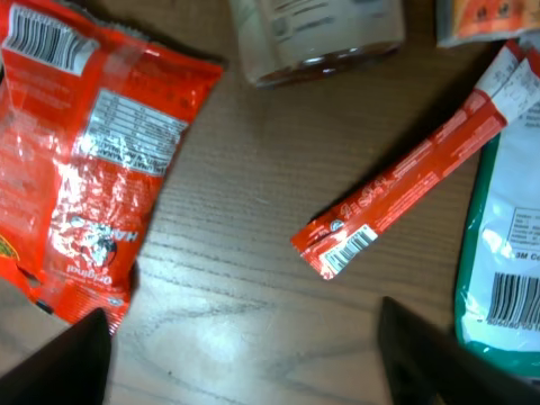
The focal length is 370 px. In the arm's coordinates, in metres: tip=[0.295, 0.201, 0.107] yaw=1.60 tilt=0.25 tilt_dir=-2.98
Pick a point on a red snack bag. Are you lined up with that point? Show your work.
Red snack bag: pixel (105, 93)
Where the gripper would land: (242, 224)
Gap right in the picture ≈ -0.063 m
Gap up in the picture ≈ 0.070 m
Picture right, in the arm's axes = (cos(yaw), sin(yaw)) = (cos(1.60), sin(1.60)) = (-0.029, 1.000)
Picture up, in the arm's axes = (-sin(yaw), cos(yaw)) = (-1.000, -0.029)
Move = gap right * picture right + gap up * picture up = -0.063 * (-0.029, 1.000) + 0.070 * (-1.000, -0.029) = (-0.068, -0.065) m
Goal = tip + move = (0.295, 0.201) + (-0.068, -0.065) = (0.227, 0.136) m
Distance to move = sqrt((-0.068)^2 + (-0.065)^2) = 0.094 m
Lined up (within 0.02 m)? 0.094 >= 0.02, so no
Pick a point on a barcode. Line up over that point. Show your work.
Barcode: pixel (527, 297)
Where the gripper would land: (242, 224)
Gap right in the picture ≈ 0.156 m
Gap up in the picture ≈ -0.036 m
Picture right, in the arm's axes = (cos(yaw), sin(yaw)) = (cos(1.60), sin(1.60)) = (-0.029, 1.000)
Picture up, in the arm's axes = (-sin(yaw), cos(yaw)) = (-1.000, -0.029)
Move = gap right * picture right + gap up * picture up = 0.156 * (-0.029, 1.000) + (-0.036) * (-1.000, -0.029) = (0.031, 0.157) m
Goal = tip + move = (0.295, 0.201) + (0.031, 0.157) = (0.326, 0.358) m
Distance to move = sqrt(0.031^2 + 0.157^2) = 0.160 m
Lined up before the move (within 0.02 m)? 0.160 >= 0.02, so no
